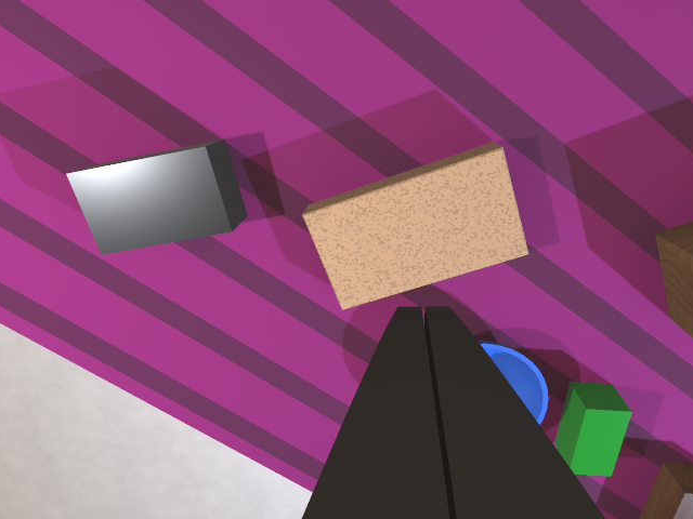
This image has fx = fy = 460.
Query: How far is the box at pixel (418, 226) from pixel (655, 108)?
Result: 13.7 cm
Query: The block at pixel (160, 197) — depth?
Result: 24.1 cm
Query: Estimate the distance that separates the block at pixel (160, 197) and pixel (195, 439).
Result: 121.7 cm
Query: Nearer to camera: pixel (46, 216), or pixel (538, 129)?
Result: pixel (538, 129)
